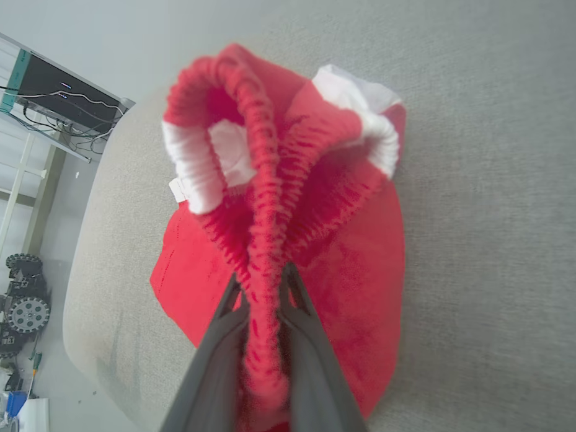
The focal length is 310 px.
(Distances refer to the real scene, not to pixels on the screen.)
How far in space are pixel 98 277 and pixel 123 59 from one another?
2.160ft

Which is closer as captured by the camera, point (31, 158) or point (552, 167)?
point (552, 167)

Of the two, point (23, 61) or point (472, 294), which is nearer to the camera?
point (472, 294)

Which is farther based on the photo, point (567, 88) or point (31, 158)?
point (31, 158)

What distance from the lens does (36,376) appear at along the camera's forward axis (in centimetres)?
146.2

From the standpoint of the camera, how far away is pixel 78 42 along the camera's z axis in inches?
29.67

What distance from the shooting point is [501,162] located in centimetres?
14.9

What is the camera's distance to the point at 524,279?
0.428 ft

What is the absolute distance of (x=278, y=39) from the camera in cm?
30.5

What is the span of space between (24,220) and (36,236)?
151 mm

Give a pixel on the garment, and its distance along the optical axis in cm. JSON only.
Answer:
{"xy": [342, 242], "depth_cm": 16.2}

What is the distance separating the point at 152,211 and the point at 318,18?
0.259 meters

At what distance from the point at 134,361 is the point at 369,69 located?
353 millimetres

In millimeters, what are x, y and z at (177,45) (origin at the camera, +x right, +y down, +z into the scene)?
(-269, -411, 742)

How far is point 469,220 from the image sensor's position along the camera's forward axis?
0.490 feet

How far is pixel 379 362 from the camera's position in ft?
0.490

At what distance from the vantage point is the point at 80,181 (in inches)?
70.26

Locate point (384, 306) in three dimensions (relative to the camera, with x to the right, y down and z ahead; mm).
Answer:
(48, 46, 154)
